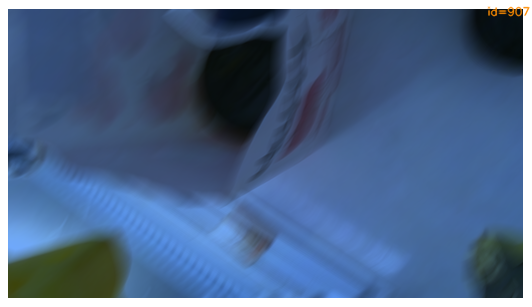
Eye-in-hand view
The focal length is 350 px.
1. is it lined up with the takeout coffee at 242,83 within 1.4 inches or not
Nope.
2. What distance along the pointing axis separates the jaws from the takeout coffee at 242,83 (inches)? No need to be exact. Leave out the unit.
8
